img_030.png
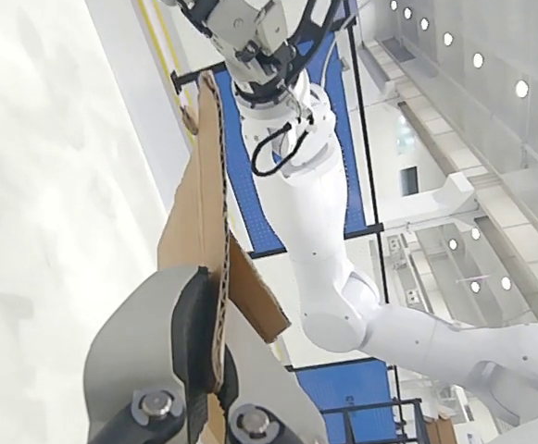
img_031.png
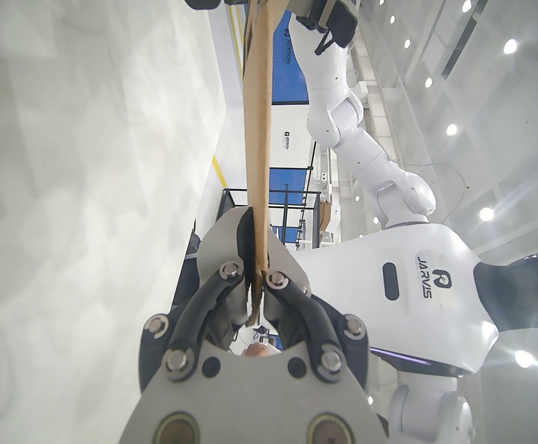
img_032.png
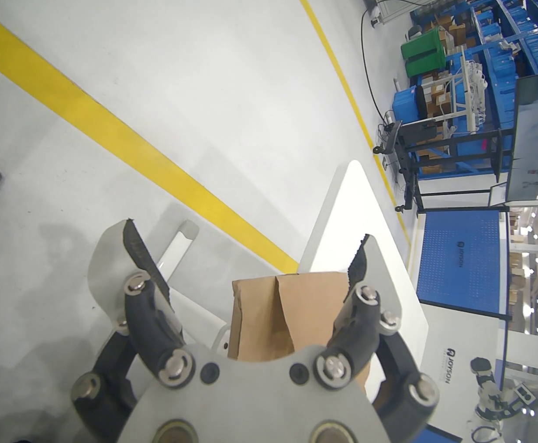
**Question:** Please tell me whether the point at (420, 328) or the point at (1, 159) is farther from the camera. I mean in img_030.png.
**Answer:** the point at (420, 328)

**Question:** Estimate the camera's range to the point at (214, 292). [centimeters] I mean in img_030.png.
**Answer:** 12.4 centimetres

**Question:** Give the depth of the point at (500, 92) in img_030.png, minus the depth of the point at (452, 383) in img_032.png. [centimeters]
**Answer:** 390.2 centimetres

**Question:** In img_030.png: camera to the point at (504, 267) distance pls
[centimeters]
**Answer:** 568.7 centimetres

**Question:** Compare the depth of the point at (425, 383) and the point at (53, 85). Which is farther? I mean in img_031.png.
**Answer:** the point at (425, 383)

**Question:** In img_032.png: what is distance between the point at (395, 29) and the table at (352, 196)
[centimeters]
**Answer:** 425.1 centimetres

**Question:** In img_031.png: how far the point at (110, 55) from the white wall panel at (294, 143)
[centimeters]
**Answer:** 371.6 centimetres

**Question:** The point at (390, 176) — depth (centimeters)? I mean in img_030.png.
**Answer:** 663.3 centimetres

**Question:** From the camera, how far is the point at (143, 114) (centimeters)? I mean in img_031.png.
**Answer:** 25.7 centimetres

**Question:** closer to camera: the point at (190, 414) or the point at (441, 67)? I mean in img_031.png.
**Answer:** the point at (190, 414)

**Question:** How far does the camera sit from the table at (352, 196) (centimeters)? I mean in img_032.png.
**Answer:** 27.1 centimetres

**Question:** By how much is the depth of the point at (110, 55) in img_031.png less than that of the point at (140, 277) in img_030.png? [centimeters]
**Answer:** 40.1 centimetres

